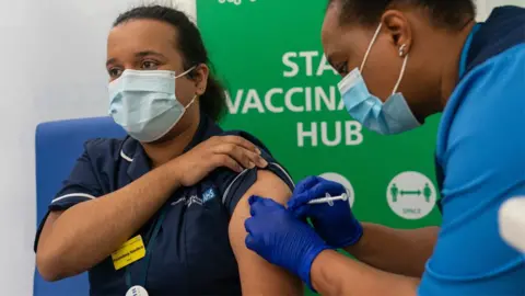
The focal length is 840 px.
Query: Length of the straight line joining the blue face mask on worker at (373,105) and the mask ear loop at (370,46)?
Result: Roughly 0.1 meters.
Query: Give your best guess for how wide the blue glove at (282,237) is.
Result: Roughly 0.1 meters.
